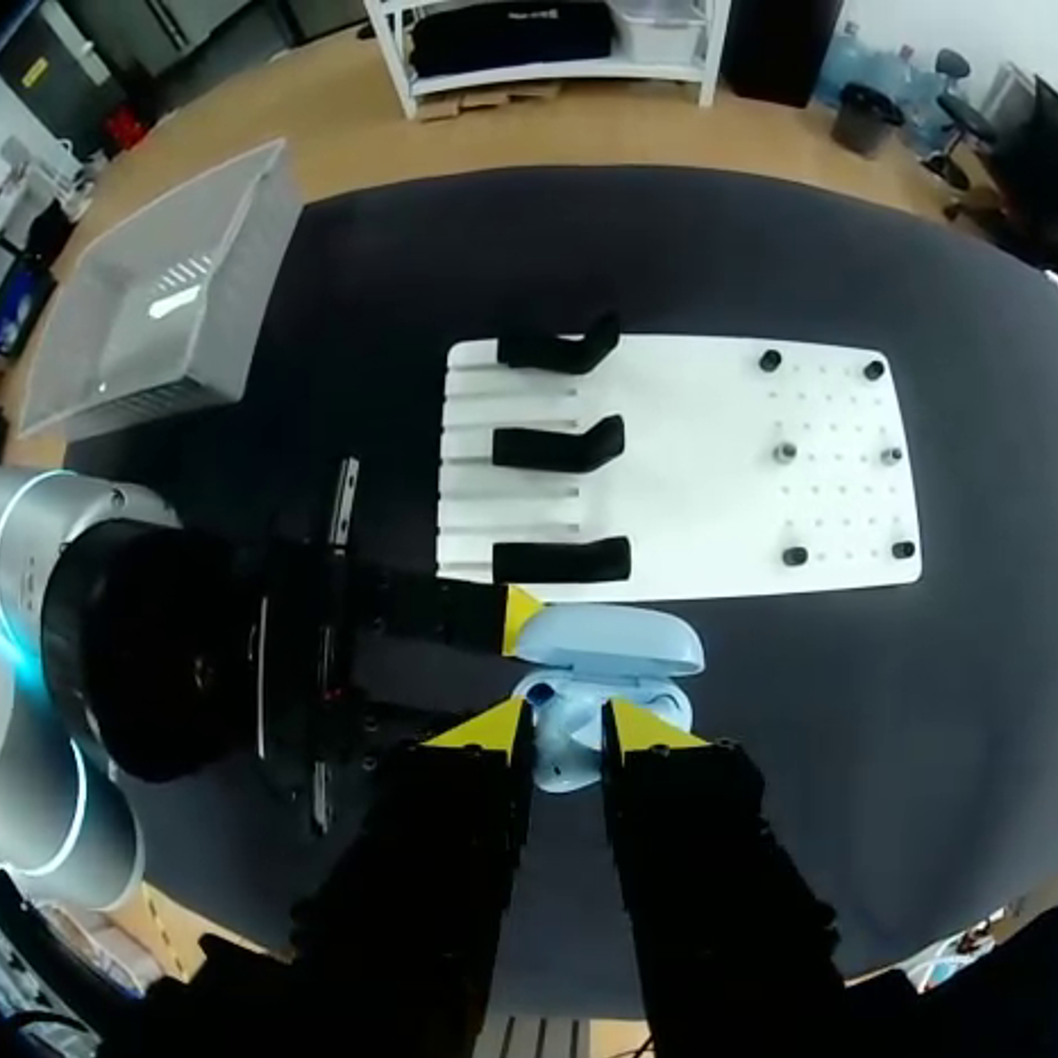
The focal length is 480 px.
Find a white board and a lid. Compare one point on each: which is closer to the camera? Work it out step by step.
White board: pixel (702, 498), depth ≈ 26.3 cm
Lid: pixel (623, 641), depth ≈ 11.5 cm
Depths: 11.5 < 26.3
Closer: lid
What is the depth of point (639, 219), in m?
0.299
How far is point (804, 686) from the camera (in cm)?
25.0
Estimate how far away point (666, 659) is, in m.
0.114
